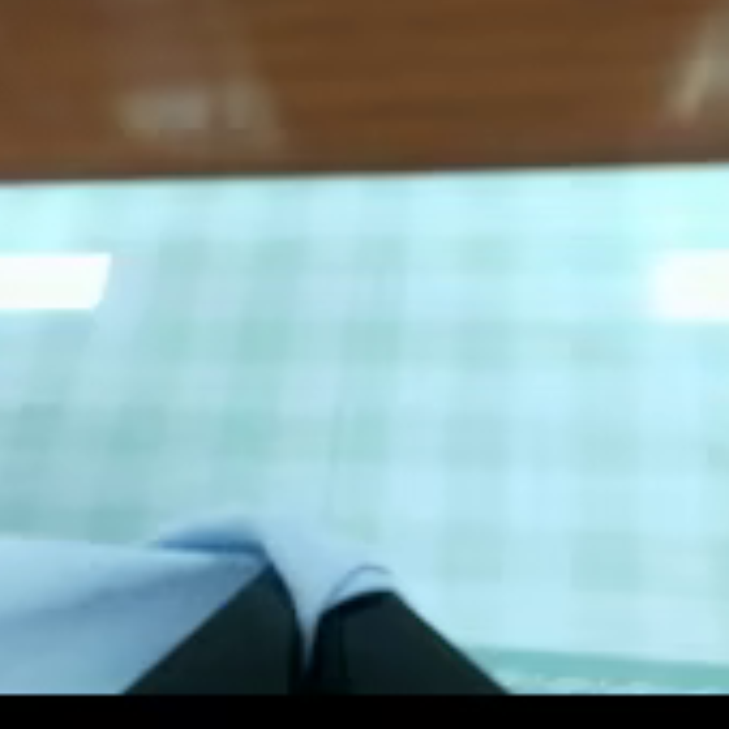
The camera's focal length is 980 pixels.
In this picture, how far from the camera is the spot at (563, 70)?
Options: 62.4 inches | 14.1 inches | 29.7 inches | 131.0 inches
29.7 inches

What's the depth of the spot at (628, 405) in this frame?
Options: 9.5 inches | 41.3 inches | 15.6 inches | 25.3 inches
25.3 inches

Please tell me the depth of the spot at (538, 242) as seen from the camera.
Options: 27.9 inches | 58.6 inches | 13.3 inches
27.9 inches

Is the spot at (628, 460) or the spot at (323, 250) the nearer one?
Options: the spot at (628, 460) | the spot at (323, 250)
the spot at (628, 460)

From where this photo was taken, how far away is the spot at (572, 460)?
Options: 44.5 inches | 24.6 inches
24.6 inches

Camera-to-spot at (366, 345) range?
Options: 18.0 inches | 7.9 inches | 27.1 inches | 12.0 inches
27.1 inches

